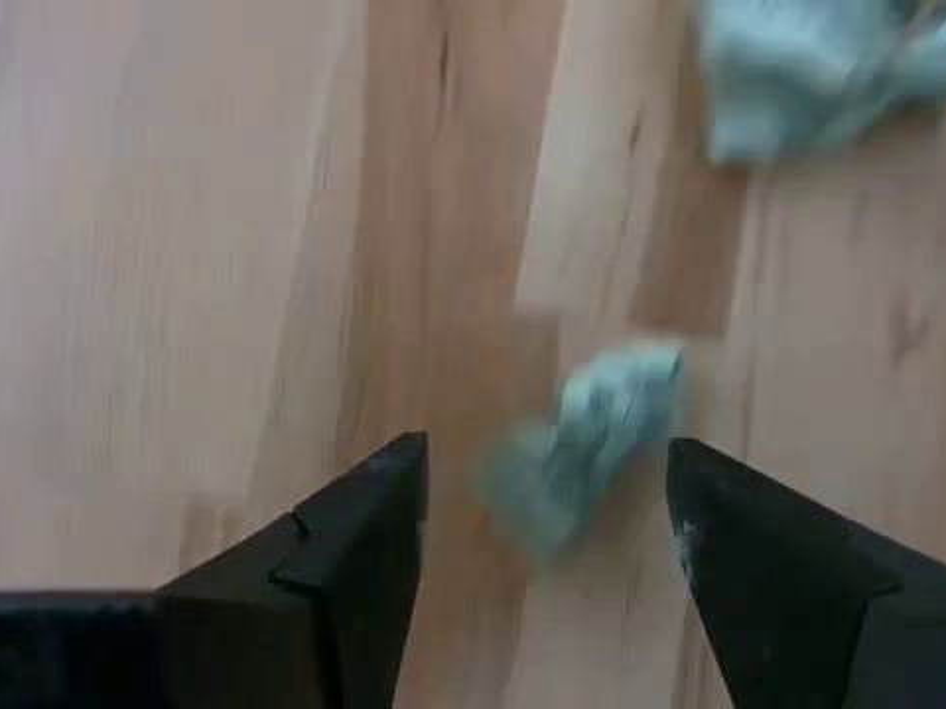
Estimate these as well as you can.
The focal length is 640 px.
Compute the left/right, up/down and forward/back components of the move to the larger packet at (818,73), in the hand frame. Answer in cm.
4.5 to the right, 6.5 up, 2.4 forward
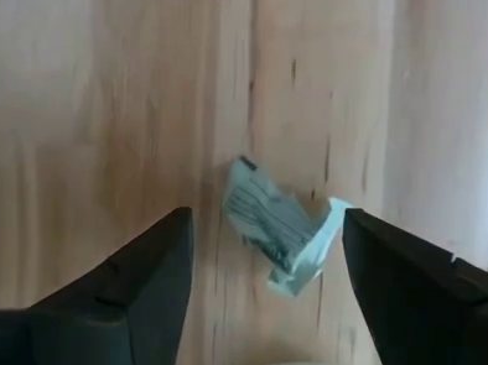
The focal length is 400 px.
Compute the left/right, up/down and forward/back components of the move to the crumpled green-and-white Stevia packet at (281,231), in the hand frame. Answer in cm.
0.3 to the right, 0.7 down, 0.7 forward
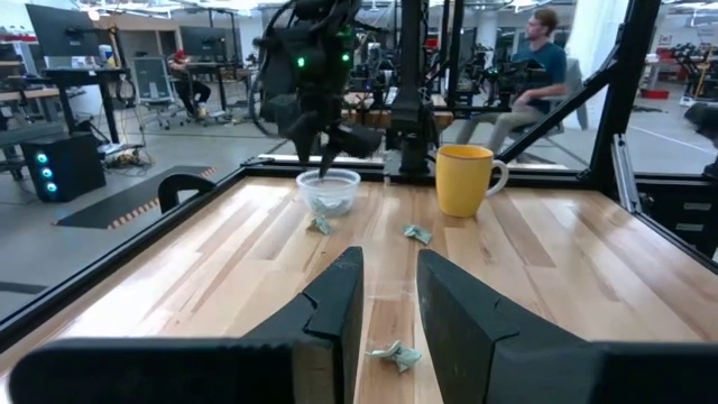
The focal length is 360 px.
Compute the left/right, up/down and forward/back components of the move to the packet at (395,354), in the hand frame. Answer in cm.
1.9 to the right, 17.5 down, 15.7 forward
